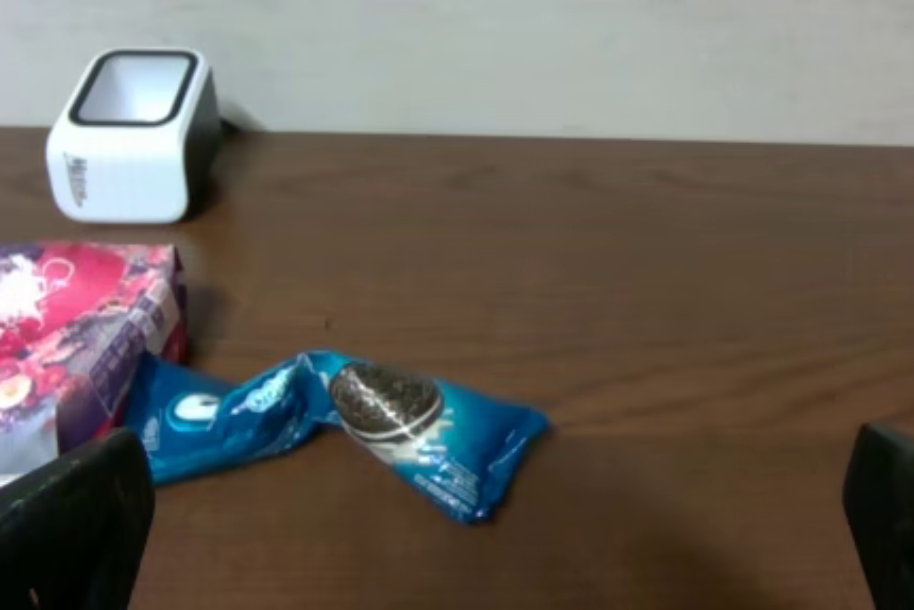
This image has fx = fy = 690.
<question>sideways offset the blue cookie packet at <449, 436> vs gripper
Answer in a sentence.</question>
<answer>To be in line with the blue cookie packet at <449, 436>, the fingertips should slide 1.6 centimeters to the left.</answer>
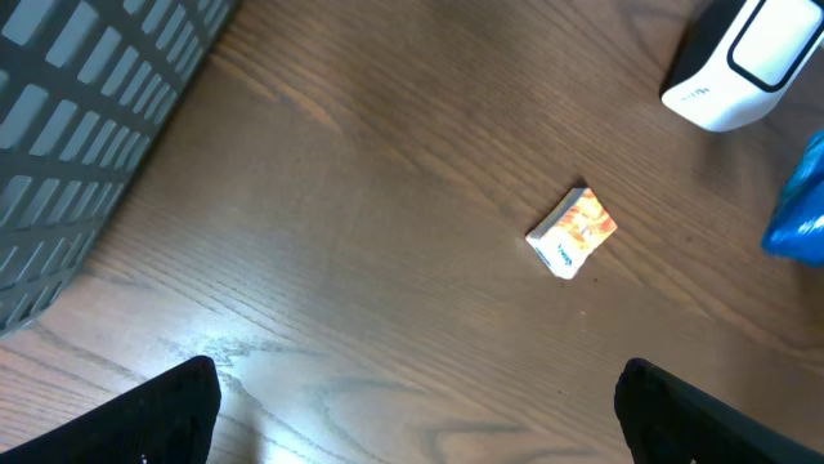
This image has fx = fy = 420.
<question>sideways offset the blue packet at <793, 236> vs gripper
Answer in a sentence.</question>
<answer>To be in line with the blue packet at <793, 236>, the fingertips should slide 29.2 centimeters to the right.</answer>
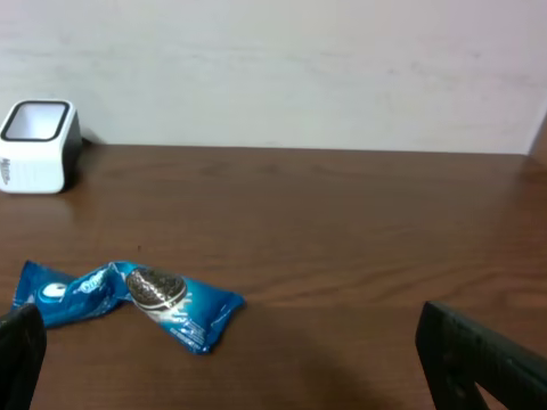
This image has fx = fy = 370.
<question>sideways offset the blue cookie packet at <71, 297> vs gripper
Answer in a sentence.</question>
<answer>To be in line with the blue cookie packet at <71, 297>, the fingertips should slide 11.6 centimeters to the left.</answer>
